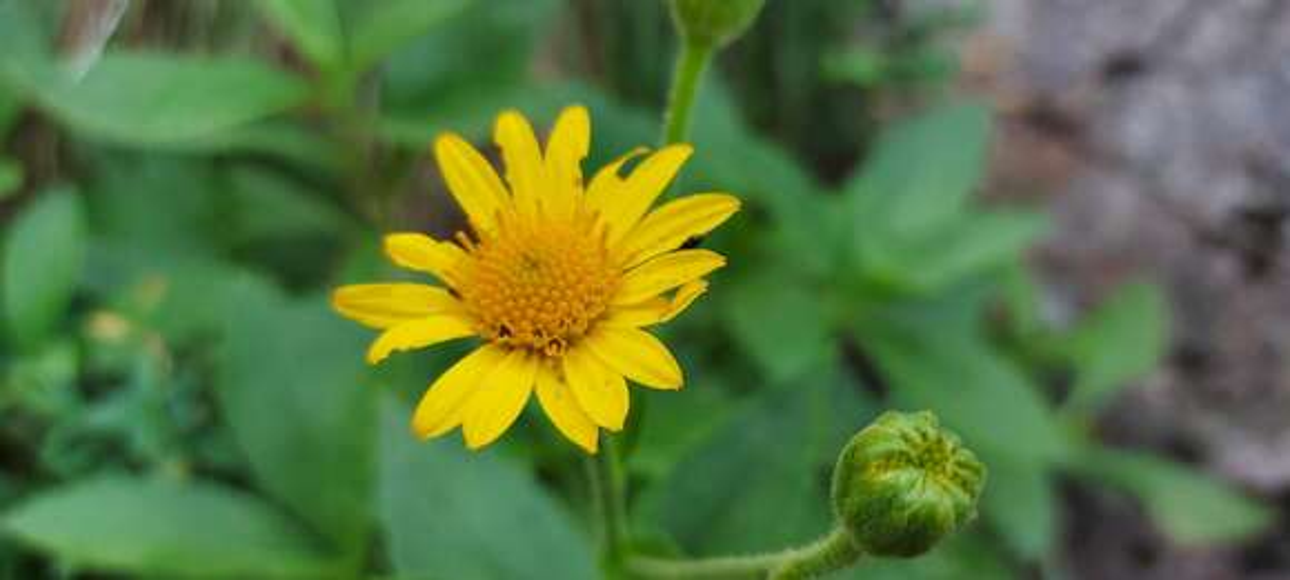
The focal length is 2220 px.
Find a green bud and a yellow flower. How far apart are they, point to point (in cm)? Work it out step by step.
Green bud: at (906, 485), depth ≈ 19.3 cm
Yellow flower: at (546, 281), depth ≈ 21.1 cm
Offset in the image plane ≈ 3.7 cm
Depth offset = 21.1 - 19.3 = 1.8 cm
Straight-line distance = √(offset in the image plane² + depth offset²) = √(3.7² + 1.8²) = 4.1 cm
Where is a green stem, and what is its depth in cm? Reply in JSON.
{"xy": [610, 505], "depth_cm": 22.2}
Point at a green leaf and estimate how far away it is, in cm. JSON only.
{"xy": [163, 96], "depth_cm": 29.4}
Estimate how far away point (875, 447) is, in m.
0.195
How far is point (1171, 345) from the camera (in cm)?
35.6
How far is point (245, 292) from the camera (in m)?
0.287
